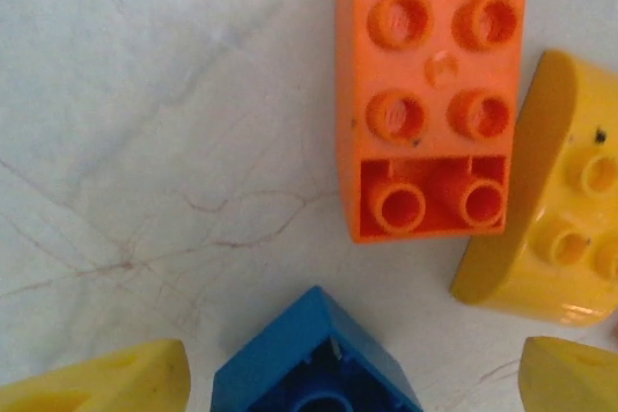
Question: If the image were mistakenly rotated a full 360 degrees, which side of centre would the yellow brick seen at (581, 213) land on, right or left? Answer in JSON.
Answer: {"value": "right"}

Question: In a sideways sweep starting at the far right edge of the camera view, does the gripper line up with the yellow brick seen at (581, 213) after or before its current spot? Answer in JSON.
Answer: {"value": "before"}

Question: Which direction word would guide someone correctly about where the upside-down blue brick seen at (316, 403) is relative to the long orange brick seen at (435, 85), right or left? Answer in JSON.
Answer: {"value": "left"}

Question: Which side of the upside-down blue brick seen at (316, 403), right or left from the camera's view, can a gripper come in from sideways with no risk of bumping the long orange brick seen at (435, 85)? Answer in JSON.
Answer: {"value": "left"}

